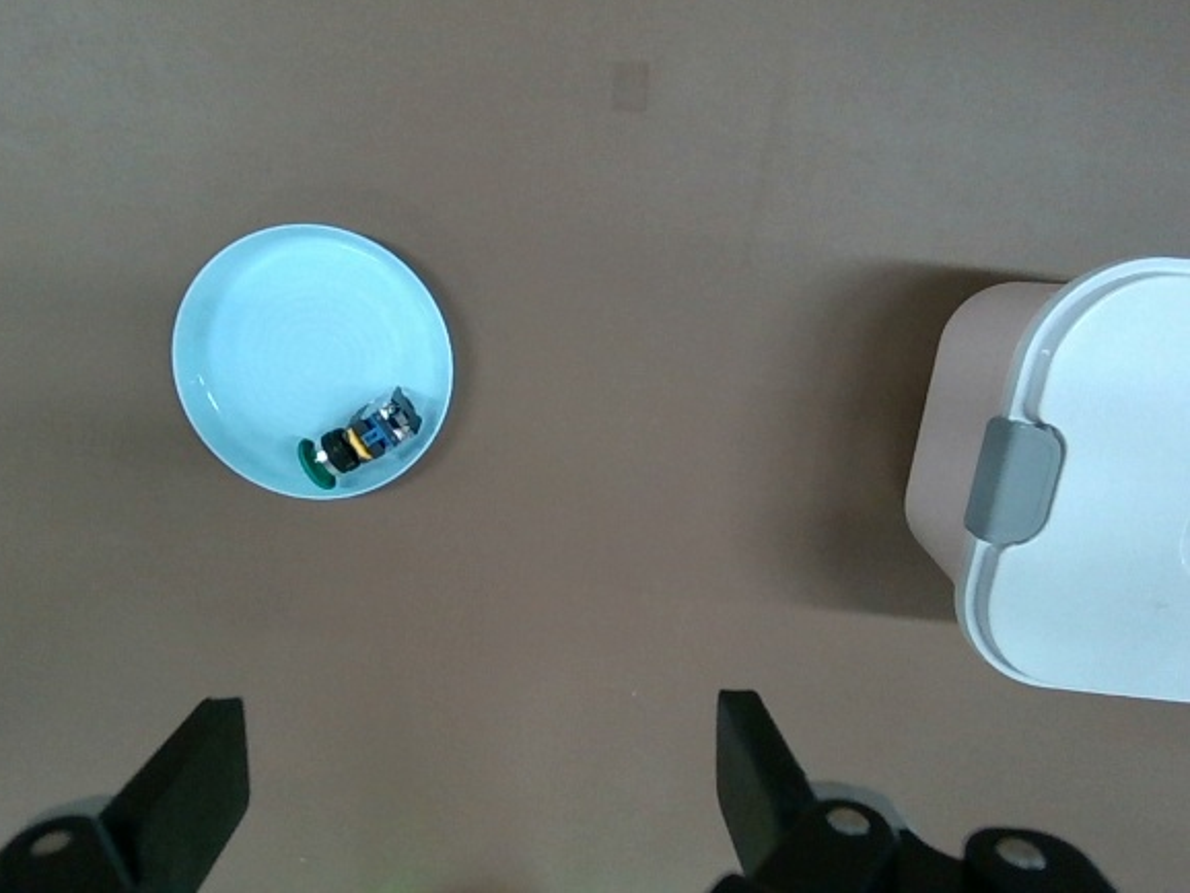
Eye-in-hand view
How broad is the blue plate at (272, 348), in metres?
Approximately 0.188 metres.

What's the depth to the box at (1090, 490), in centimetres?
Approximately 41.3 centimetres.

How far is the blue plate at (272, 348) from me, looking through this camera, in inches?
Approximately 21.3 inches.

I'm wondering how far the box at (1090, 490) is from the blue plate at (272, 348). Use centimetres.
Approximately 49.3 centimetres.

